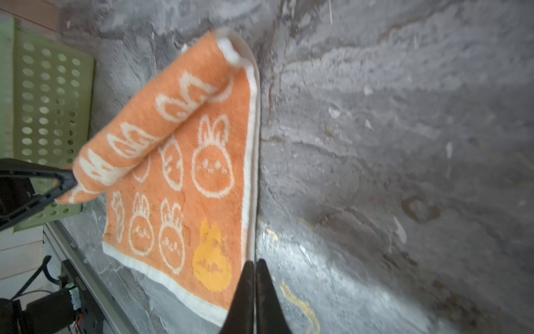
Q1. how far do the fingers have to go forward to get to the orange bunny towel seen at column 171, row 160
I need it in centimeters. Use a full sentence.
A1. The orange bunny towel seen at column 171, row 160 lies ahead of the gripper tips, along the gripper axis, by 10.9 cm.

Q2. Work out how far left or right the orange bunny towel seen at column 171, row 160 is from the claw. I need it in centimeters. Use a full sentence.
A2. With respect to the gripper tips, the lateral displacement of the orange bunny towel seen at column 171, row 160 is 8.2 cm to the left.

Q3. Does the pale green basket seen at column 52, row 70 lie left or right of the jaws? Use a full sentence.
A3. Relative to my fingers, the pale green basket seen at column 52, row 70 is on my left.

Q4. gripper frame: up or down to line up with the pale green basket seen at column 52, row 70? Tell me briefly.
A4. Go up.

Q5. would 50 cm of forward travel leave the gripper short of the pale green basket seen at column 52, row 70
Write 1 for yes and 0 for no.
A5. 0

